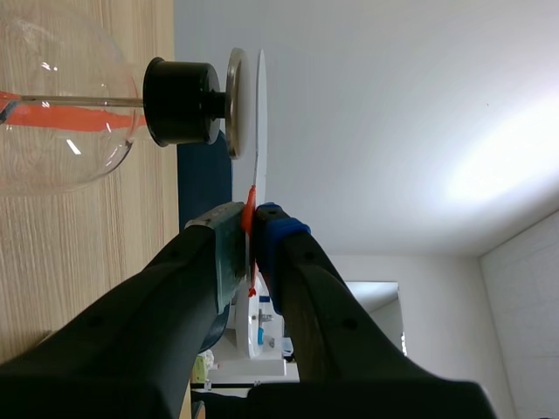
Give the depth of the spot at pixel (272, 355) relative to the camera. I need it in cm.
231.4 centimetres

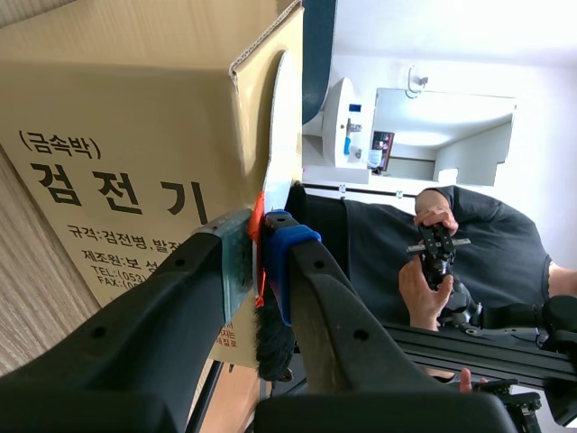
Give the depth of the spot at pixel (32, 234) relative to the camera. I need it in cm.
15.5 centimetres

